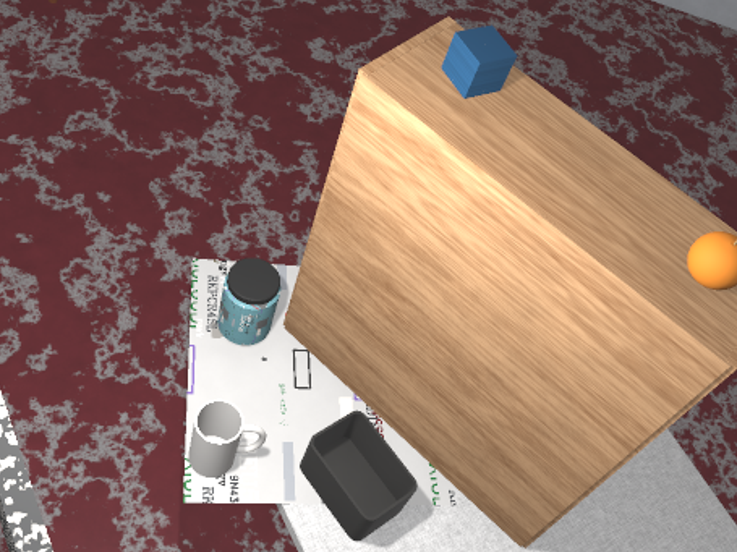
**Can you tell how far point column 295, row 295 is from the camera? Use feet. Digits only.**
4.3

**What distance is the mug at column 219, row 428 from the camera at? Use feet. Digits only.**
4.0

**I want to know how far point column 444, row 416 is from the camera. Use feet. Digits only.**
4.0

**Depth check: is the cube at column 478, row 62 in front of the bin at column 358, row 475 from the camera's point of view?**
yes

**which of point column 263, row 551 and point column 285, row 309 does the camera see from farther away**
point column 263, row 551

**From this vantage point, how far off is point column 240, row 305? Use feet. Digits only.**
4.1

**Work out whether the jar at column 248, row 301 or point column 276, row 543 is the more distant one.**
point column 276, row 543

